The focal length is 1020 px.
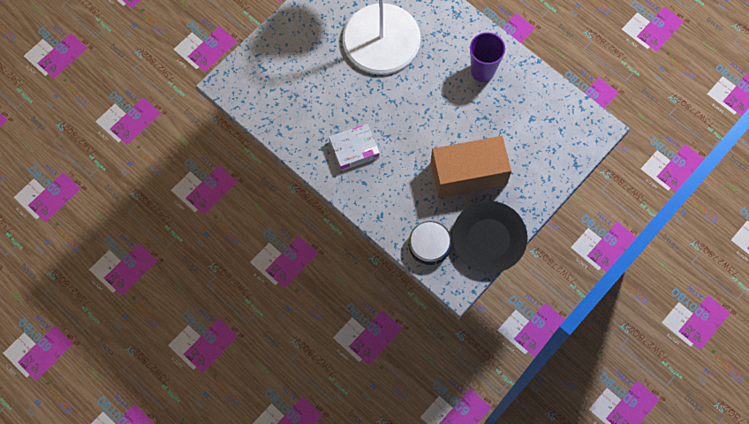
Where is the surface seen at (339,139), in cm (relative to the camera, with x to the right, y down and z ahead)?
(-7.2, -15.0, 210.5)

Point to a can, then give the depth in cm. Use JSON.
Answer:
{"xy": [429, 243], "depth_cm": 202.6}

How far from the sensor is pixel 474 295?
6.651 feet

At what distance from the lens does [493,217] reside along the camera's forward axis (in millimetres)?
2072

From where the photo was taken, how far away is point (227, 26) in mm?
3032

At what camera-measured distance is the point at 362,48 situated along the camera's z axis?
7.160 feet

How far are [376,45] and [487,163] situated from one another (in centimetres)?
37.6

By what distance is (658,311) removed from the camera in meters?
2.748

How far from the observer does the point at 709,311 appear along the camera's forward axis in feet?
9.013

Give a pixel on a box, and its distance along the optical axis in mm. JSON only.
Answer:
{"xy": [354, 147], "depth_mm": 2100}

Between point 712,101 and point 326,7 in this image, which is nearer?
point 326,7

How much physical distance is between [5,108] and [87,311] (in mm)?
668

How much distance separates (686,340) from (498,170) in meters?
1.007

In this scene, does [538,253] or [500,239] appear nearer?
[500,239]

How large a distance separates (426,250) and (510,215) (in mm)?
190

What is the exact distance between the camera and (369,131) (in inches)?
83.09

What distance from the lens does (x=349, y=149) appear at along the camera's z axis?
2098mm

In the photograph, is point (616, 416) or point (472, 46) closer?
point (472, 46)

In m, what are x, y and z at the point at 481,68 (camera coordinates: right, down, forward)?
(0.221, -0.295, 2.098)
